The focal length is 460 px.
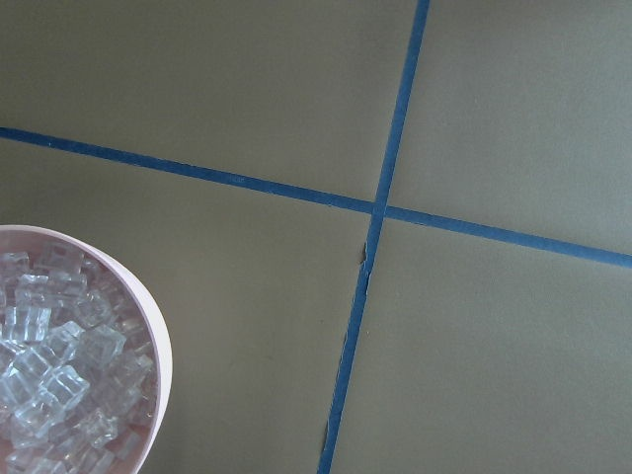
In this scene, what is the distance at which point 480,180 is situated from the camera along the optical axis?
14.93 inches

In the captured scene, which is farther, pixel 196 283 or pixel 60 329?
pixel 196 283

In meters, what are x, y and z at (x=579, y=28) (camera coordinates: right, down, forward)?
(0.219, -0.174, 0.380)

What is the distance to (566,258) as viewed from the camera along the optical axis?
37.4 centimetres

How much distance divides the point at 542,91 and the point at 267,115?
9.10 inches

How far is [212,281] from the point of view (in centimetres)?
38.5

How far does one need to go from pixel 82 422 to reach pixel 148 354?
0.068 metres

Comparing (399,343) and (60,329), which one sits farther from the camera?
(399,343)

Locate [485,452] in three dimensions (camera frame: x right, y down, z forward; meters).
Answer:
(0.137, 0.177, 0.371)

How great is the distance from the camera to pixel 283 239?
384 mm

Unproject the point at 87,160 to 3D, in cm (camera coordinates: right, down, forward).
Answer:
(-19.8, -6.5, 39.3)

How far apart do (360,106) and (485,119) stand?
104 mm

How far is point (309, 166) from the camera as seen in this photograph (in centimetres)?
38.5

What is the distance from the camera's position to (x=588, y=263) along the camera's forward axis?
14.69 inches

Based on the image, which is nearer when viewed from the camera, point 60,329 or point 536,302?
point 60,329

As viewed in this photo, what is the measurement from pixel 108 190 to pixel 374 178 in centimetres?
22.8

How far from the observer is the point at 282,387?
14.92 inches

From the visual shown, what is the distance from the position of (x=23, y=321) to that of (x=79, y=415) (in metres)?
0.078

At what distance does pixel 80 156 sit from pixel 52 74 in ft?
0.254

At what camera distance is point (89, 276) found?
334mm

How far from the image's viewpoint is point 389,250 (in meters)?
0.380
